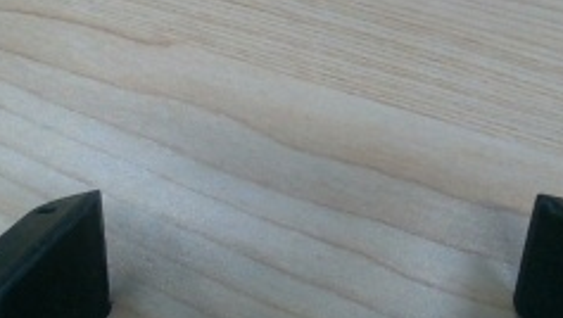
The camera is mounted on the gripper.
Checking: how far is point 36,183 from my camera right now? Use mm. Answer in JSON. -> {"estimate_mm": 111}
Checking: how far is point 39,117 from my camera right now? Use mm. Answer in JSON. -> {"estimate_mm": 121}
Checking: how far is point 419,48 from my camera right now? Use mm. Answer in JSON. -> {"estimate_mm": 136}
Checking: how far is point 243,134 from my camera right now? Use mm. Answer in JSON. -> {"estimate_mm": 120}
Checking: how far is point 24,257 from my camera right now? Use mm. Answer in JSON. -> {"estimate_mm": 64}
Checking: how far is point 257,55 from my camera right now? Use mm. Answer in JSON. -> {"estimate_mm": 133}
